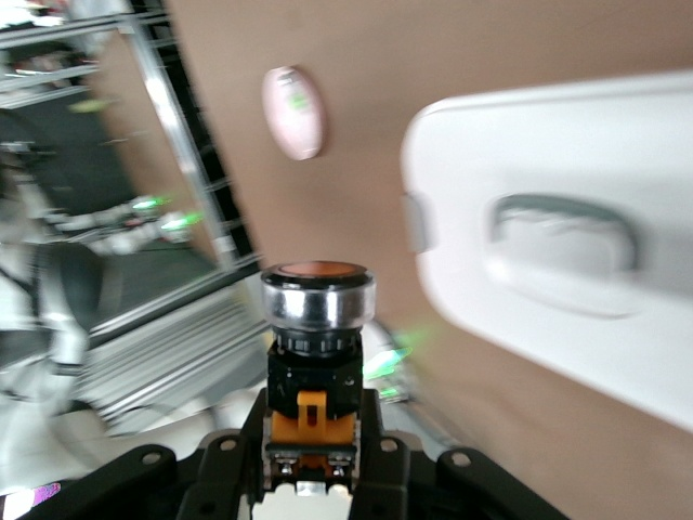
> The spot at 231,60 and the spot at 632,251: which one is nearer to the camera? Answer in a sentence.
The spot at 632,251 sits closer.
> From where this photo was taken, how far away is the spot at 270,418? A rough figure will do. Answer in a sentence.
I'd estimate 13 cm.
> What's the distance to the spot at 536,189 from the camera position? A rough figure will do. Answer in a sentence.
Its depth is about 32 cm.
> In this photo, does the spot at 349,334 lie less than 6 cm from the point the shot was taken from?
No.
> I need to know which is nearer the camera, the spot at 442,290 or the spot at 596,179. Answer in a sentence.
I'd say the spot at 596,179.
